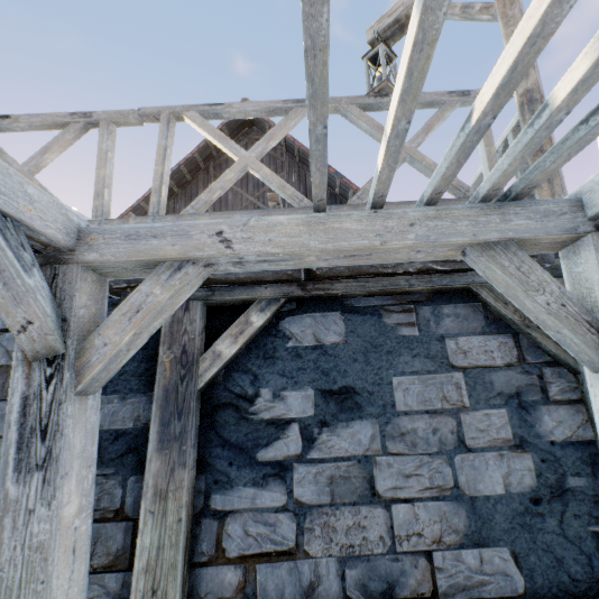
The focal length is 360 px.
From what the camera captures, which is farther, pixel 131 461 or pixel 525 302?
pixel 131 461

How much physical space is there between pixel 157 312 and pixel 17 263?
0.56m

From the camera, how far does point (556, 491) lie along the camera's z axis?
2009mm

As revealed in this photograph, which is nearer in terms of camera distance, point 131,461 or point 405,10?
point 131,461

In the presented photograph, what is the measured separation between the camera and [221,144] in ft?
9.45

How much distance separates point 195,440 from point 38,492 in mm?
838

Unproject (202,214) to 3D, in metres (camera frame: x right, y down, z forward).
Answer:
(-0.71, -0.62, 2.73)

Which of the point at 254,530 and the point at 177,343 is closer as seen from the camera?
the point at 254,530

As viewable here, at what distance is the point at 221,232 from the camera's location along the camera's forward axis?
1807mm

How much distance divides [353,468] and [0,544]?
66.1 inches

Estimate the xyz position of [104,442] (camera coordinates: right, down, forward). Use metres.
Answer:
(-1.23, 0.91, 2.34)

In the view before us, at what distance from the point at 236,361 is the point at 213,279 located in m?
0.59

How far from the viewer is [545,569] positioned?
186cm

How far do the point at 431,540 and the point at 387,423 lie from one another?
0.67 m

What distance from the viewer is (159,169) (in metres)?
2.86

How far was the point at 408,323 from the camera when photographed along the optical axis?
2.51m

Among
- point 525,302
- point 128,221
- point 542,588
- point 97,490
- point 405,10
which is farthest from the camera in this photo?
point 405,10

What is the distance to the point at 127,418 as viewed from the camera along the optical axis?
7.84ft

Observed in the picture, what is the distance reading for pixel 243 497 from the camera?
2.14 m

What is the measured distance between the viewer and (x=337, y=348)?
8.12 feet

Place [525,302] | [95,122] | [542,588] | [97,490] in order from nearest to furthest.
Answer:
[525,302] → [542,588] → [97,490] → [95,122]

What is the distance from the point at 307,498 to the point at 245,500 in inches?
14.8

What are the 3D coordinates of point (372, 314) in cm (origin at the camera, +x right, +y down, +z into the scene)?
(54, 11, 256)
